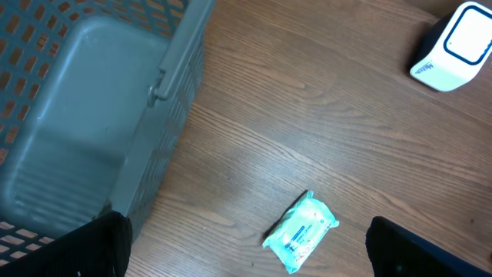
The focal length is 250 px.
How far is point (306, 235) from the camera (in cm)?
42.0
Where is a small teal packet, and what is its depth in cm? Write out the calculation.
Pixel: (308, 220)
Edge pixels: (278, 256), (324, 204)
Size in pixels = sqrt((324 - 278)^2 + (256 - 204)^2) = 69 px
Real size: about 11.7 cm
Distance = focal length * real size / size in pixels = 250 * 11.7 / 69 = 42.4 cm
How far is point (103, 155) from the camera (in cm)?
42.3
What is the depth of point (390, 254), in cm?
8.1
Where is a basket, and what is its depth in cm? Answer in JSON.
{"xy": [101, 57], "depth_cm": 44.0}
